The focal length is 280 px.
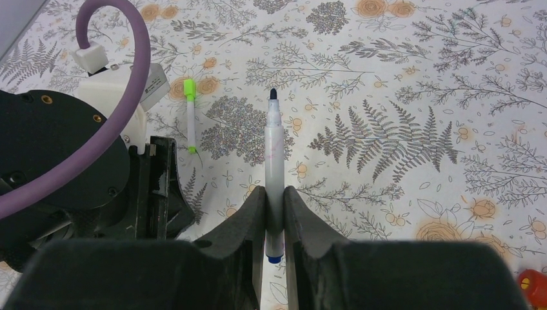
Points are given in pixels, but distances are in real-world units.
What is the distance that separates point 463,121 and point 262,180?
0.758 feet

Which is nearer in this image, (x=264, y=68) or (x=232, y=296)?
(x=232, y=296)

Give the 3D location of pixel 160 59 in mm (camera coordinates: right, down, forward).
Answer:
(-177, -152, 425)

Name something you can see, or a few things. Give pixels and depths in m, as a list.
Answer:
- blue pen (273, 148): 0.129 m

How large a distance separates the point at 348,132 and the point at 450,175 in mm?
114

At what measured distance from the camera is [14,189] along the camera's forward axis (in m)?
0.101

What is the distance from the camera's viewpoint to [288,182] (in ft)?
1.037

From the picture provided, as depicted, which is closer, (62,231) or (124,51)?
(62,231)

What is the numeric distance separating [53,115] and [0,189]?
0.036m

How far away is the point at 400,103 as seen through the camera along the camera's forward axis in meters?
0.324

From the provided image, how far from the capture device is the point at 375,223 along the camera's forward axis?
284 mm

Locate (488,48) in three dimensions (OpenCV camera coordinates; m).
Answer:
(0.252, -0.131, 0.327)

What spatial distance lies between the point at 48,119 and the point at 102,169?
30 millimetres

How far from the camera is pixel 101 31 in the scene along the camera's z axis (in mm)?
476

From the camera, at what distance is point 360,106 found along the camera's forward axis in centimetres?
33.3

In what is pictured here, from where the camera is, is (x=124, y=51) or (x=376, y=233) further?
(x=124, y=51)

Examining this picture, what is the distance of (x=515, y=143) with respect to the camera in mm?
284

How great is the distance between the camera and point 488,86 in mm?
311
